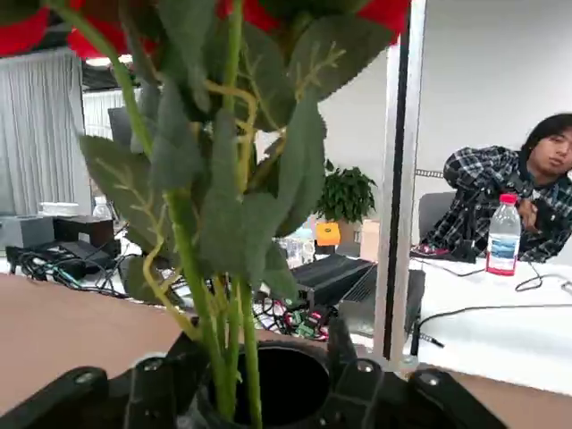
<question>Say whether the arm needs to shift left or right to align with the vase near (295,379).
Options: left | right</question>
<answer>right</answer>
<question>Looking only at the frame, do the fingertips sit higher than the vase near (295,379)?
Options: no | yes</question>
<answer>yes</answer>
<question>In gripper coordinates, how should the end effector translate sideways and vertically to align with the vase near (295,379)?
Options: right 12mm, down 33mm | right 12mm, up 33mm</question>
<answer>right 12mm, down 33mm</answer>
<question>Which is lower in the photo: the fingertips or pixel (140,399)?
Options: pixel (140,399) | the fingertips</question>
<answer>pixel (140,399)</answer>
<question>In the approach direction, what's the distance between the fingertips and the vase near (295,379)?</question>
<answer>16mm</answer>
